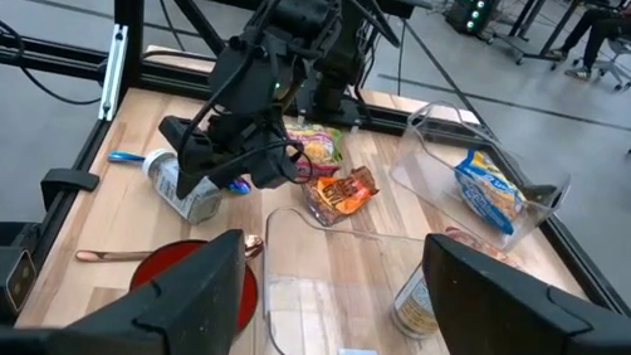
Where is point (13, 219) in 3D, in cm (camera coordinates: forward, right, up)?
(140.4, -108.3, -15.1)

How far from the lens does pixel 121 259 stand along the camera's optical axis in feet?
1.440

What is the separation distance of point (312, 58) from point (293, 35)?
3.4 cm

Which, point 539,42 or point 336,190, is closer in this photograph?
point 336,190

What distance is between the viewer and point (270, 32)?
1.334 ft

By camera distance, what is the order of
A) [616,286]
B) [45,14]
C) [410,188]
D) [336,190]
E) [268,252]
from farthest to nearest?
1. [45,14]
2. [616,286]
3. [410,188]
4. [336,190]
5. [268,252]

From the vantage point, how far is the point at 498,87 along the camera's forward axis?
12.874 ft

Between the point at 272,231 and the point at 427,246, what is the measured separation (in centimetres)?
44.6

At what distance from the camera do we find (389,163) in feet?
2.465

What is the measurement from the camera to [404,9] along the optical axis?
1.224m

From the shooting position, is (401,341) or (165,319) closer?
(165,319)

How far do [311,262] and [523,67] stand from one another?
16.237ft

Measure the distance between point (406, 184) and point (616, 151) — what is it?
12.201 ft

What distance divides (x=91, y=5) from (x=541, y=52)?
482.6 cm

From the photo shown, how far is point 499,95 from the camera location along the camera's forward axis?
3.784 m

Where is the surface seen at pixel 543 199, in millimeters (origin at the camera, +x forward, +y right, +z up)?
(722, 396, -38)

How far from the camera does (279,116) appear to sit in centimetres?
45.1

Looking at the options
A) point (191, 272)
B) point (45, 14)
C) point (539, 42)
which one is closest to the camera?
point (191, 272)

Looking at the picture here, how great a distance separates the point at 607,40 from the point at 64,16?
17.893ft

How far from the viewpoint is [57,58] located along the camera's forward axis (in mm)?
675

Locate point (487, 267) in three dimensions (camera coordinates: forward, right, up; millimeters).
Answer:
(84, 35, -18)

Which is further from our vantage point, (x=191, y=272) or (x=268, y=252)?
(x=268, y=252)

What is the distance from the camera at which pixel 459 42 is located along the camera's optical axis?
186.05 inches
